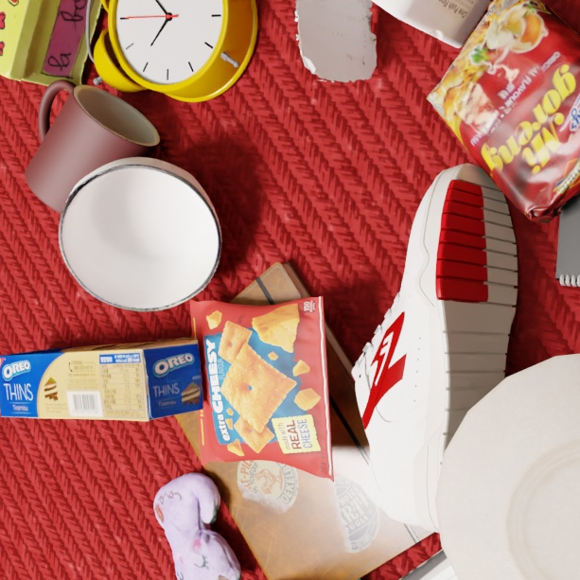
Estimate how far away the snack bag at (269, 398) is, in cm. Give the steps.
Edge pixels: (317, 297), (317, 476)
Actual span ≈ 13.3 cm
Span in the image = 476 - 297 = 179 px
Focal length ≈ 870 px
Depth = focal length × actual span / span in the image = 870 × 13.3 / 179 = 64.6 cm
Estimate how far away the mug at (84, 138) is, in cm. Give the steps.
Edge pixels: (27, 185), (140, 111)
Actual span ≈ 10.8 cm
Span in the image = √((140 - 27)² + (185 - 111)²) = 135 px
Depth = focal length × actual span / span in the image = 870 × 10.8 / 135 = 69.6 cm
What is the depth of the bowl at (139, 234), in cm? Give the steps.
Edge pixels: (58, 234), (221, 234)
Actual span ≈ 12.3 cm
Span in the image = 221 - 58 = 163 px
Depth = focal length × actual span / span in the image = 870 × 12.3 / 163 = 65.7 cm
